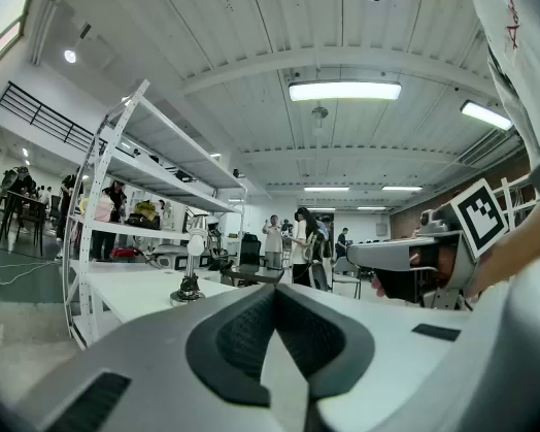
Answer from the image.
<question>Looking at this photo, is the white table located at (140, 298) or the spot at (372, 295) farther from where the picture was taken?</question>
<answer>the spot at (372, 295)</answer>
